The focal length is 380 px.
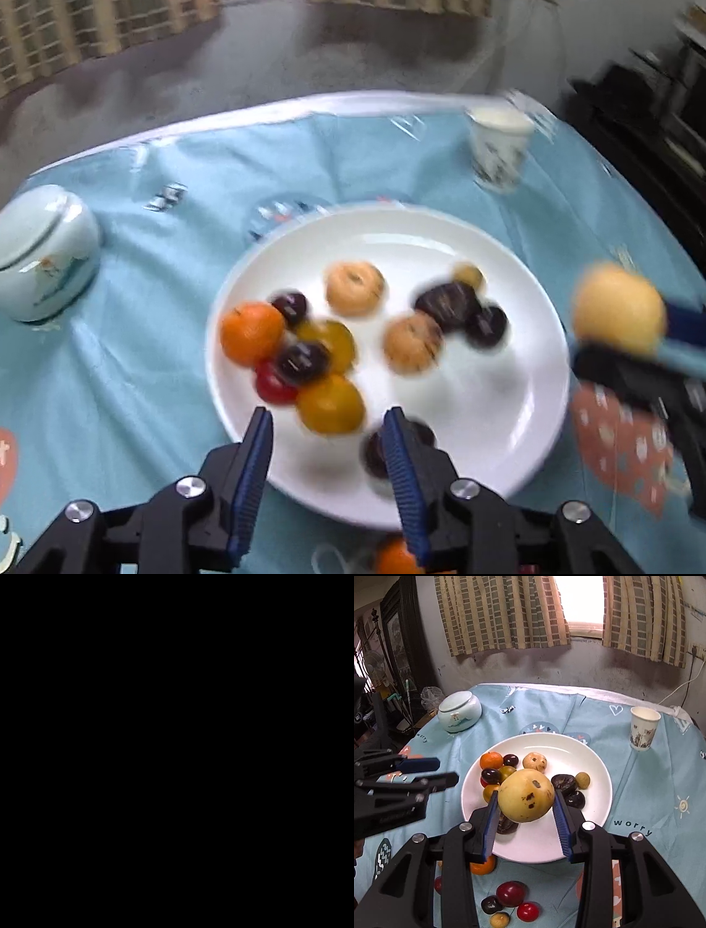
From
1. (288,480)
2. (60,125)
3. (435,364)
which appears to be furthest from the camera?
(60,125)

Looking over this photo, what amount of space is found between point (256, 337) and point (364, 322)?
8.8 centimetres

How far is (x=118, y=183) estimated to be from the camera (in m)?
0.397

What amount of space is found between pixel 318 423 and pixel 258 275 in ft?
0.414

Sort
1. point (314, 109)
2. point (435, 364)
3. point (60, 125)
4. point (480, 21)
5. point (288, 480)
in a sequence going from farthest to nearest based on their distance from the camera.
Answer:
point (480, 21), point (60, 125), point (314, 109), point (435, 364), point (288, 480)

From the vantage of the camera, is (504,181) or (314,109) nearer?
(504,181)

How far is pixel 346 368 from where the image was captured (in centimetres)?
23.7

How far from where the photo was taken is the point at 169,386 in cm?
24.5

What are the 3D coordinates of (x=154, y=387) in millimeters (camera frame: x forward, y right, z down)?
(243, -145, 72)

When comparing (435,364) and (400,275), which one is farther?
(400,275)

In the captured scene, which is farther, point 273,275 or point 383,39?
point 383,39

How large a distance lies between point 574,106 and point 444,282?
4.044 feet

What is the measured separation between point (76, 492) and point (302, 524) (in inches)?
6.52

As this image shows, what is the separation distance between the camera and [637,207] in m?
0.396

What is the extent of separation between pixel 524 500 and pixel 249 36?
100.9 cm

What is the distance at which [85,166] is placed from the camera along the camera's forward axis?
423mm

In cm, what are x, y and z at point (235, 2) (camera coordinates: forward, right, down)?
(68.1, -25.7, -68.1)

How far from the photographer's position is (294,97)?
0.939m

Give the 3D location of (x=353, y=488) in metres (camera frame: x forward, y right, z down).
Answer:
(0.203, 0.002, 0.118)

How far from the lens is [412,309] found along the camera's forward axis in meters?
0.292

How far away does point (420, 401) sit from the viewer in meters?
0.248

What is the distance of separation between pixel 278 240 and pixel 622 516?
35.2cm

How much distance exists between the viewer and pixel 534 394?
242 millimetres
